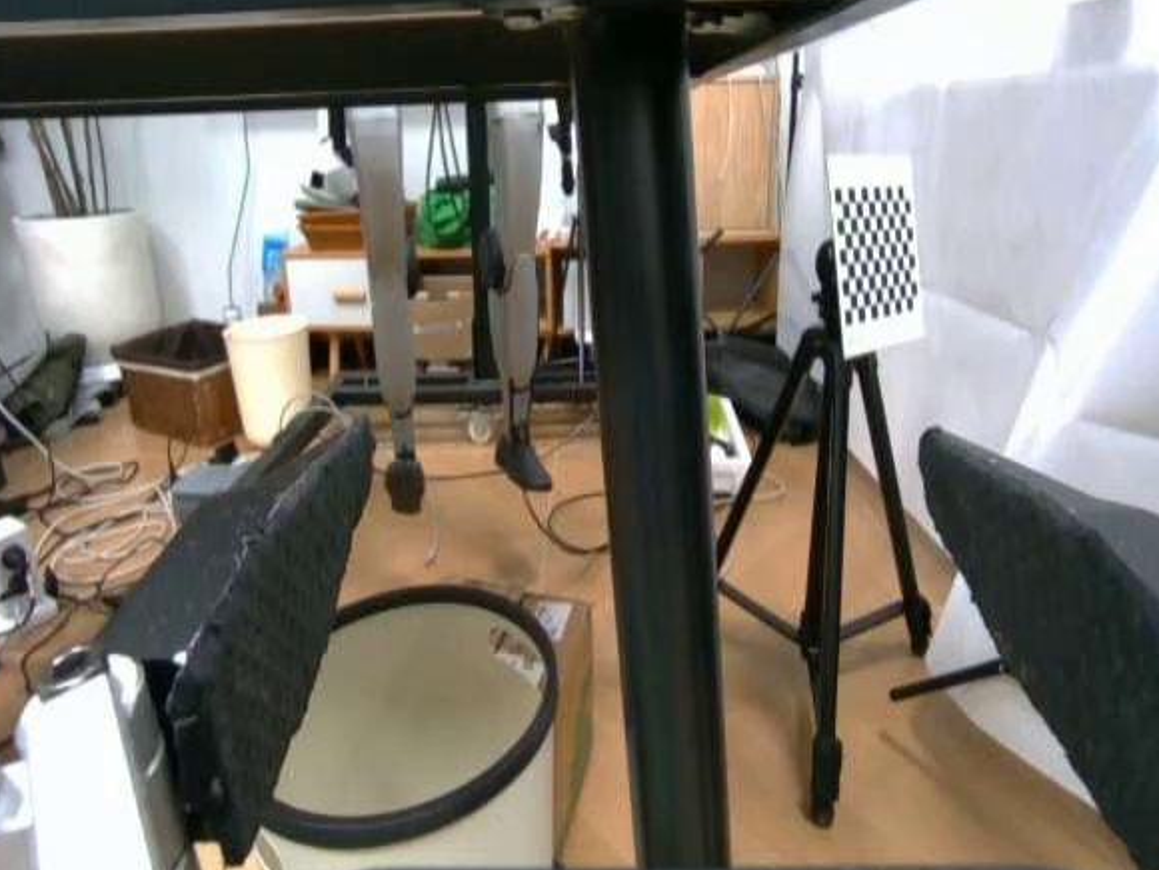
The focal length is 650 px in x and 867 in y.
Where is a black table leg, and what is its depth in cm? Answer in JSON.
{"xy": [630, 55], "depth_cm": 23.6}
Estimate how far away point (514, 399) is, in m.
1.290
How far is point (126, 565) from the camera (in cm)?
143.3
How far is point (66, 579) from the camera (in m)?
1.400
